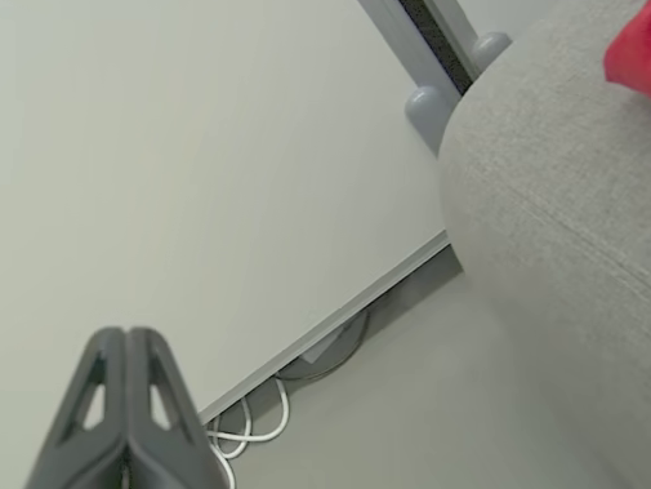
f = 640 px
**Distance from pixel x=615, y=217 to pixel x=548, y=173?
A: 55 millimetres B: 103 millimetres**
A

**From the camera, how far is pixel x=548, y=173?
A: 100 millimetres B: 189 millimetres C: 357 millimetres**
C

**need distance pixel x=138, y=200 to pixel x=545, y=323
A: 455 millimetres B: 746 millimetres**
A

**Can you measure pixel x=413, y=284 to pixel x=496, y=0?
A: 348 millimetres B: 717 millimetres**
A

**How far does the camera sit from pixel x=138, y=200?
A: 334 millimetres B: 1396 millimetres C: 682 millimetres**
C

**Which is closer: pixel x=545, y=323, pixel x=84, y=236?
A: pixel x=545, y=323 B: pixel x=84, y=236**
A

